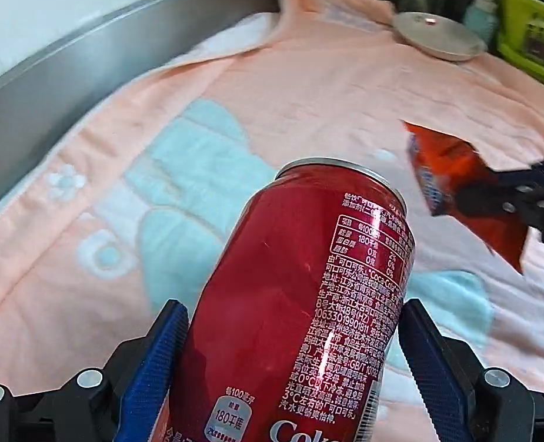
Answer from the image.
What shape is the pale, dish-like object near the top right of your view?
It is round.
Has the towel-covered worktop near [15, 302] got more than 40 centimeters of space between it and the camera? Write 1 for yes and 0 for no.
0
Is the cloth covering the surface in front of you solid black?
No, it isn't.
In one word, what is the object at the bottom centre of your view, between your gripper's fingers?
Can
